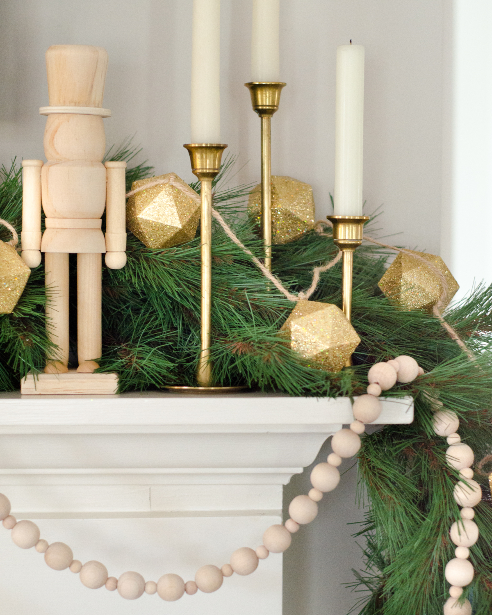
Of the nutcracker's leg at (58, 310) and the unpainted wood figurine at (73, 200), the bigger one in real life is the unpainted wood figurine.
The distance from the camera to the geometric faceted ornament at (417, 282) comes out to 74.7 cm.
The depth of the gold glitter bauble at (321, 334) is 66.2 cm.
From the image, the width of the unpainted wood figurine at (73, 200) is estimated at 7.4 cm.
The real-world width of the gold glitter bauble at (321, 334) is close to 5.5 cm.
